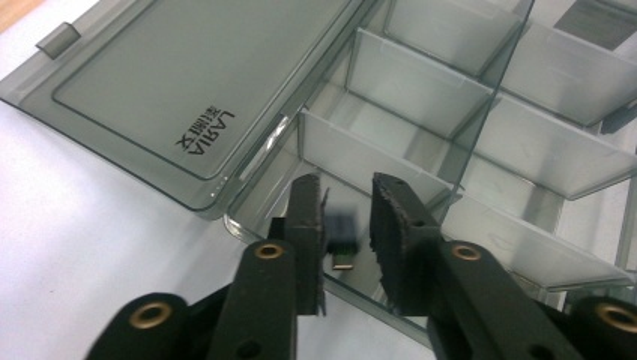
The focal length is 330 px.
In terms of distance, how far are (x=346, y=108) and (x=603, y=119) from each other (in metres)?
0.135

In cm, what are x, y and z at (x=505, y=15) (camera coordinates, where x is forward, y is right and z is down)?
(15.2, 8.8, -7.8)

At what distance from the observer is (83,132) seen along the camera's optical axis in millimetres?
155

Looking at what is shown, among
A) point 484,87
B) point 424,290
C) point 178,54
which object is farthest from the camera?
point 178,54

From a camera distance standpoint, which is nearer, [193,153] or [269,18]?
[193,153]

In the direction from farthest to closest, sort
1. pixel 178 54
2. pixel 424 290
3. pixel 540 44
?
pixel 178 54
pixel 540 44
pixel 424 290

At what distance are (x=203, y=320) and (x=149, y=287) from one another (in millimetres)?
93

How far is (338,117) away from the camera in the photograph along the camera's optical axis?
0.172 metres

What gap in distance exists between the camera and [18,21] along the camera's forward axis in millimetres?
187

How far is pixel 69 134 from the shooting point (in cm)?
15.4

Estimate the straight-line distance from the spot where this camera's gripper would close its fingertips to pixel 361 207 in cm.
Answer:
4.2

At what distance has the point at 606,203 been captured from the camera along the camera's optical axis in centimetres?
16.5

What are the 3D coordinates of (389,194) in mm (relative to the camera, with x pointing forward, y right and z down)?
(89, 19, 4)

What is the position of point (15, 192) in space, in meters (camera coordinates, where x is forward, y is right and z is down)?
(0.149, -0.139, 0.006)

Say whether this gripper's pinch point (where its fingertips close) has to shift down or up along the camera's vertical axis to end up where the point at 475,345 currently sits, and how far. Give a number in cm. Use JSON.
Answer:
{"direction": "down", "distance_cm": 1.8}

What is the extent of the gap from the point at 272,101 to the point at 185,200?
0.200 ft

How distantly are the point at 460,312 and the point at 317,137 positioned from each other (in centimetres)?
9.1

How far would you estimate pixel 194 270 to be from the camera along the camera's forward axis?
0.141 m

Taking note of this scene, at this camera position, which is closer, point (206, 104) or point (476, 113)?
point (476, 113)

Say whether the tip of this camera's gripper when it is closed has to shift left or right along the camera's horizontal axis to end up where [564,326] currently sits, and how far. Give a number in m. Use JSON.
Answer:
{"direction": "right", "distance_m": 0.035}

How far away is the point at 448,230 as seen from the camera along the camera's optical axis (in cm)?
14.1

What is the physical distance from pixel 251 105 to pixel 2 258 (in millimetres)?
126

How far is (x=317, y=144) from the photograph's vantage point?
13.9 cm

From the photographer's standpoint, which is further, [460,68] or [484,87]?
[460,68]

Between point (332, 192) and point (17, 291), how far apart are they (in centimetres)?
13.9

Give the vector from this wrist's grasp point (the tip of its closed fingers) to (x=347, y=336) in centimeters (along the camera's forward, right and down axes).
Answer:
(2.2, 0.3, 5.8)

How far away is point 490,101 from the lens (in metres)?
0.132
